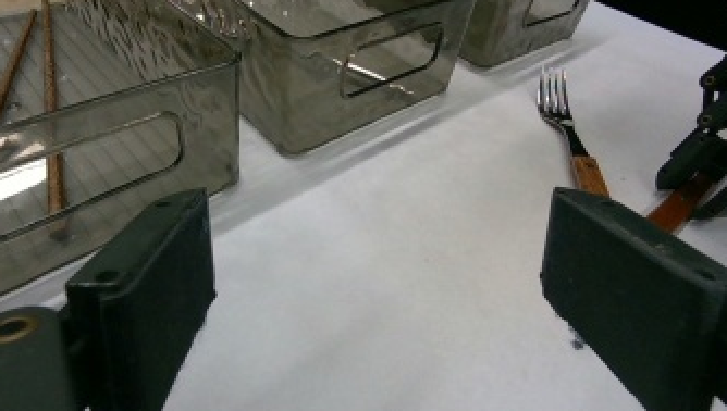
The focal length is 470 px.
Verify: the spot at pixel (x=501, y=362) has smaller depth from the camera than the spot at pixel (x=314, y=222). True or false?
true
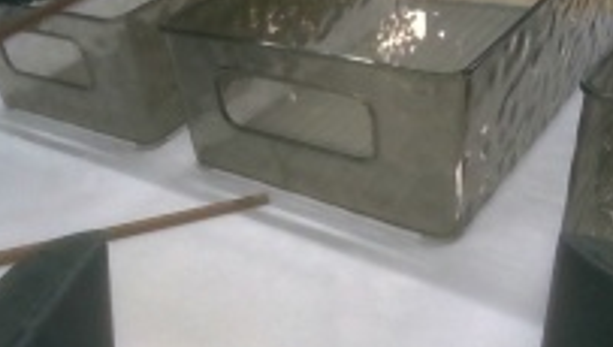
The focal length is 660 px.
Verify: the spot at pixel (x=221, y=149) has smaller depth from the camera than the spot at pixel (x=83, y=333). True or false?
false
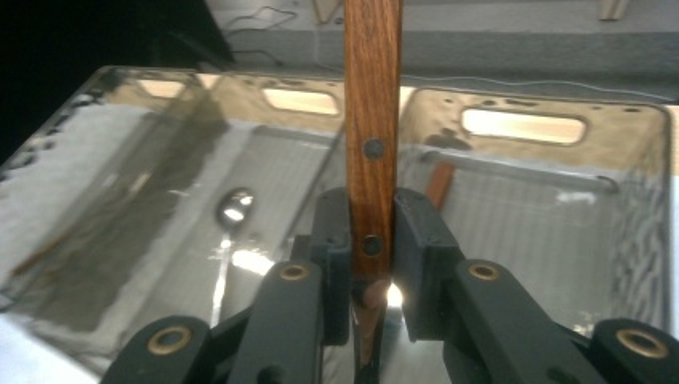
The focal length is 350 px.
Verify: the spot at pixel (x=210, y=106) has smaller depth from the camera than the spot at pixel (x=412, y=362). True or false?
false
